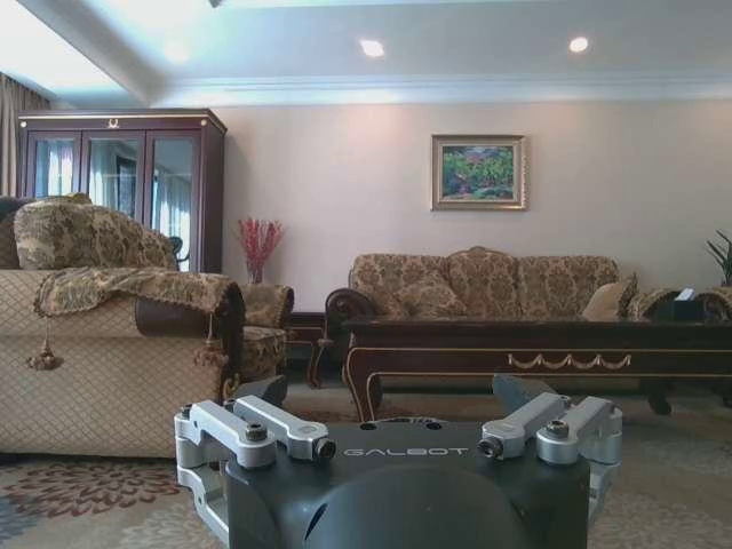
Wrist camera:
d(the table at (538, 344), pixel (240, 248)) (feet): 9.3
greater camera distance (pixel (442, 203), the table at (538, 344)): pixel (442, 203)
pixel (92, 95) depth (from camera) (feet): 12.4
